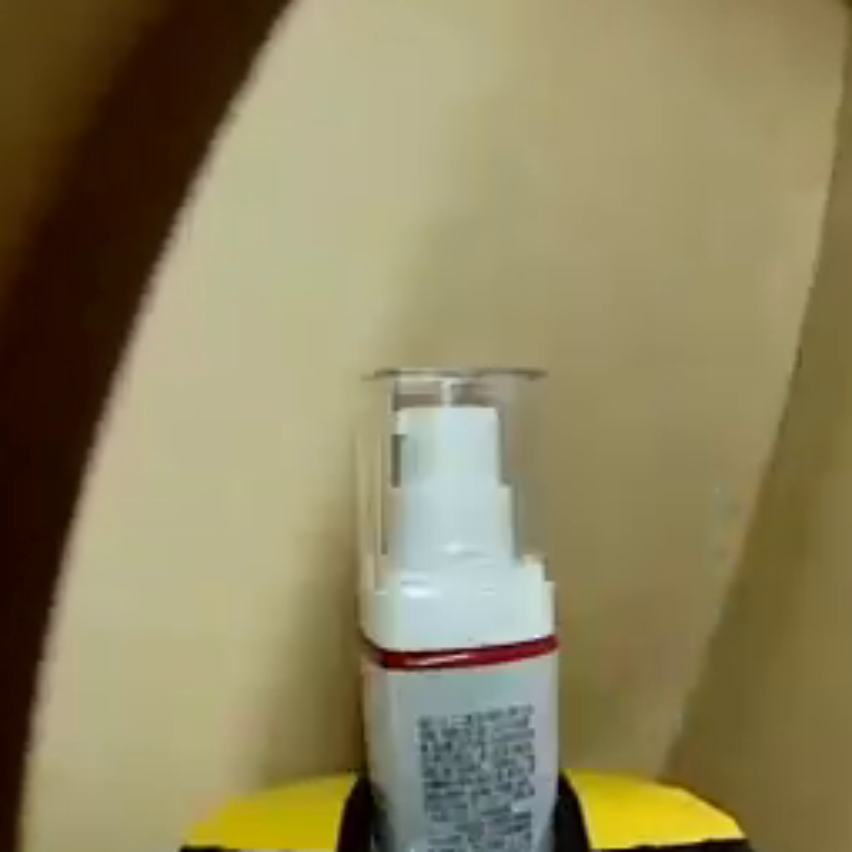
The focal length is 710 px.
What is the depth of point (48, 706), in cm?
10.9
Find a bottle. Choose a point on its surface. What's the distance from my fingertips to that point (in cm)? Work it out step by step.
Where the fingertips would meet: pixel (452, 739), depth ≈ 12.4 cm
Bottle: pixel (459, 689), depth ≈ 9.9 cm
Ahead = object depth − fingertip depth = 9.9 − 12.4 = -2.5 cm
Right of the fingertips ≈ 0.2 cm
Down from the fingertips ≈ -1.8 cm
Straight-line distance = √(ahead² + right² + down²) = √((-2.5)² + 0.2² + (-1.8)²) = 3.1 cm
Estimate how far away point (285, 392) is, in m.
0.12
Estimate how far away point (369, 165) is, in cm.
11.9
